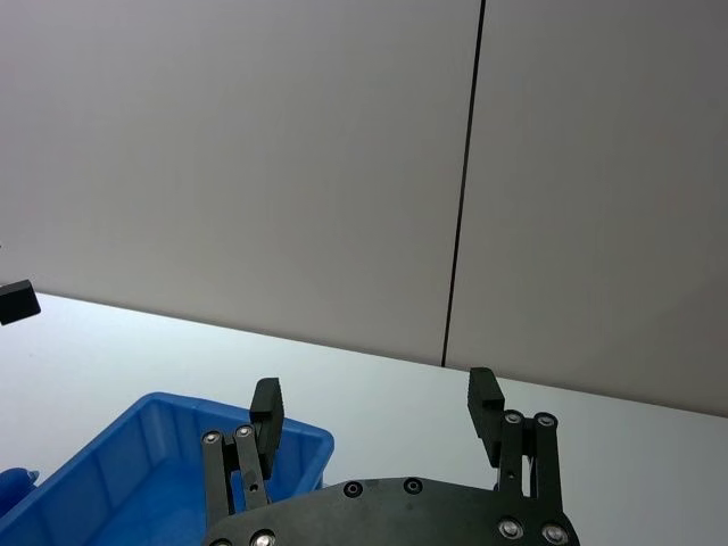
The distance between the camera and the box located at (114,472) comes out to 35.4 centimeters.
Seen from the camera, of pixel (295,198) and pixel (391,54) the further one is pixel (295,198).
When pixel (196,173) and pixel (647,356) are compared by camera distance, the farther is pixel (196,173).
